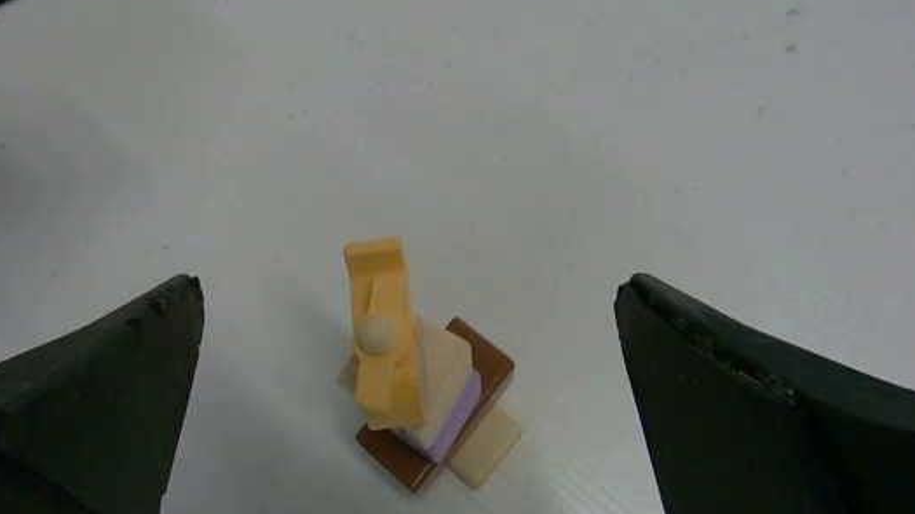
Question: From the jaws, how far left or right is the purple block at [469, 406] in cm? A rough figure will do. Reply in plain English.
Answer: For the fingers to line up with the purple block at [469, 406], the hand should shift 2 cm right.

Question: Distance between end-effector fingertips and the smooth dark brown block at [403, 462] in cm? A rough figure will do. Reply in plain English.
Answer: Right now, the smooth dark brown block at [403, 462] is 12 cm from the gripper tips.

Question: How deep is the purple block at [469, 406] relative to the fingertips, in the gripper's pointing direction in cm? A rough figure will do. Reply in plain English.
Answer: For the fingertips to be even with the purple block at [469, 406], the arm must advance 2 cm.

